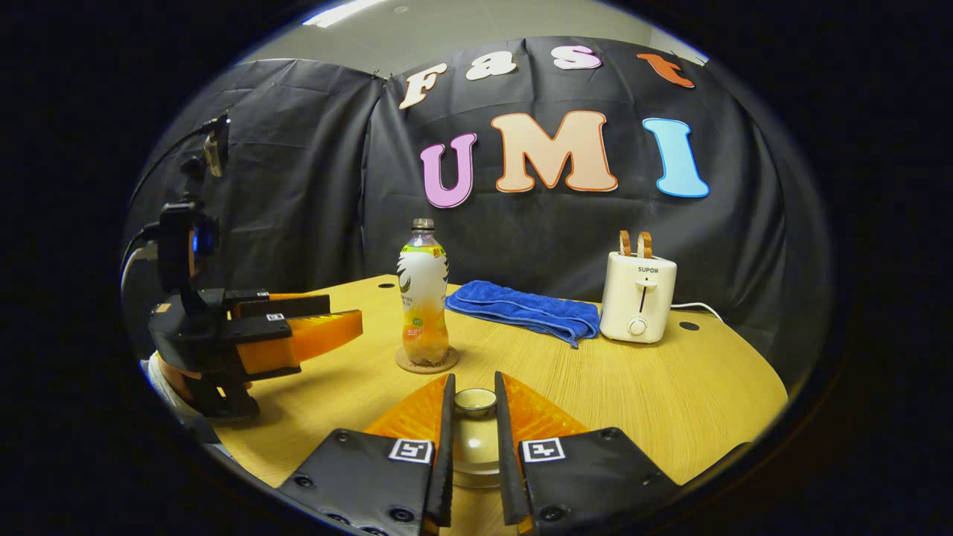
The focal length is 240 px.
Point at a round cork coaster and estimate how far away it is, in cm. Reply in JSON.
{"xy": [421, 369], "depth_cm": 28.6}
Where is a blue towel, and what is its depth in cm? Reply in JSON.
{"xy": [563, 318], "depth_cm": 42.3}
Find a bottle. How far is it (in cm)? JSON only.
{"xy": [421, 261], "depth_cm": 25.6}
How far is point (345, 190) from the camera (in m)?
1.024
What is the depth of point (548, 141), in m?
0.634
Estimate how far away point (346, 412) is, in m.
0.185
